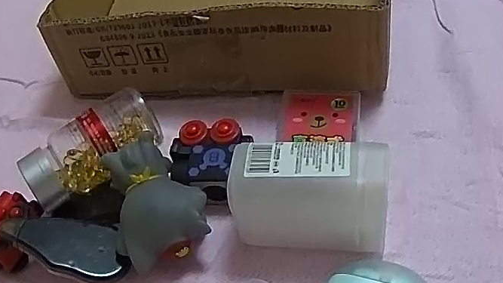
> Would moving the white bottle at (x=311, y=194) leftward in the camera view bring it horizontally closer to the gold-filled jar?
yes
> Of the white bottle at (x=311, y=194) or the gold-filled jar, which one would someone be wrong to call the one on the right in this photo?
the gold-filled jar
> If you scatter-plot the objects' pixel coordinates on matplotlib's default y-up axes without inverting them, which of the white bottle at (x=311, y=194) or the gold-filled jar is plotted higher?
the white bottle
